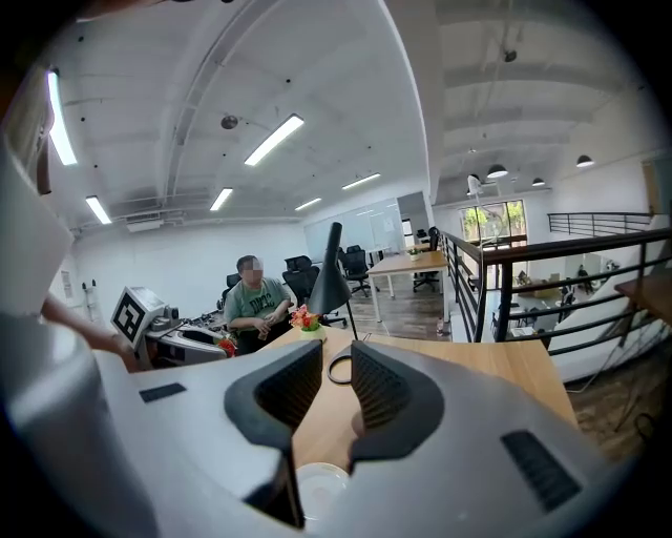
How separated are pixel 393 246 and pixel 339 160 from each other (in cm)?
321.0

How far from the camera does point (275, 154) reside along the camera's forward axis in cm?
326.7

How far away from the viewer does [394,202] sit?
4.889 meters

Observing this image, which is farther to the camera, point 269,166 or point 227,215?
point 227,215

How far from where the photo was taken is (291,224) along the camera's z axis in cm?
629.5

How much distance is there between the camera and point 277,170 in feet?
13.088

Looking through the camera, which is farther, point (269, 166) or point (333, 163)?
point (333, 163)

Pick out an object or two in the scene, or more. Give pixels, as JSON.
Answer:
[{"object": "plate", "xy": [321, 484]}]

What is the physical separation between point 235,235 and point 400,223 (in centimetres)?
556.0

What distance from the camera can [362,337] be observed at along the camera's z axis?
70.1 cm

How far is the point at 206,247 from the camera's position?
13.459 ft

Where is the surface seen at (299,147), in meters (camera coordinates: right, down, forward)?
(-0.906, -2.840, 3.237)

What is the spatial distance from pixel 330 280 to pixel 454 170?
689.7cm

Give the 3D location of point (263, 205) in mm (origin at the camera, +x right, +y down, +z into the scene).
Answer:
(-2725, -2209, 5281)

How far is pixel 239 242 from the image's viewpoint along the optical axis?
488.1 centimetres

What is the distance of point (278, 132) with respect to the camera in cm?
162.9

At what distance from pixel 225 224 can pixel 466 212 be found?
345.18 inches

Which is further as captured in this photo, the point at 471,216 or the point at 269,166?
the point at 471,216
